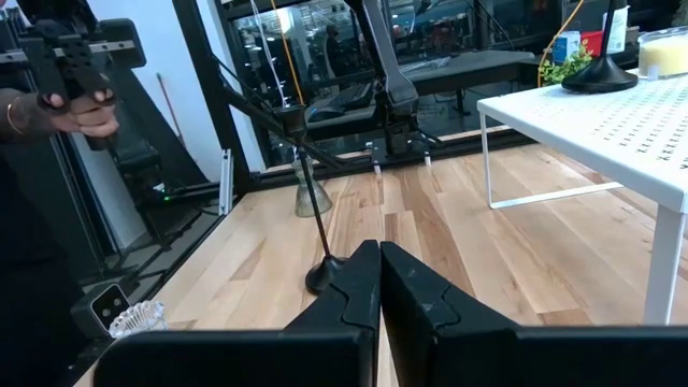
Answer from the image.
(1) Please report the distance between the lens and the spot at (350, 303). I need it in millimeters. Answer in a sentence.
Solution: From the viewpoint of this photo, the spot at (350, 303) is 66 mm away.
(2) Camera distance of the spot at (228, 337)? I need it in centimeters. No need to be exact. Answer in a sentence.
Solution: The estimated depth of the spot at (228, 337) from the camera is 3 cm.
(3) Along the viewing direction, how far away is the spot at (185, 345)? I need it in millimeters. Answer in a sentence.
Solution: Along the camera's viewing axis, the spot at (185, 345) is 34 mm out.
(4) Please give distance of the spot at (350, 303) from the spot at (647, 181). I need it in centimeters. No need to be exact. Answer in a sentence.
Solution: The 3D distance between the spot at (350, 303) and the spot at (647, 181) comes to 20 cm.
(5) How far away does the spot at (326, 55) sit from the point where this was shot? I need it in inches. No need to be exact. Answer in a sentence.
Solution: The spot at (326, 55) lies at roughly 110 in from the camera.
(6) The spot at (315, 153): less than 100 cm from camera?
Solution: yep
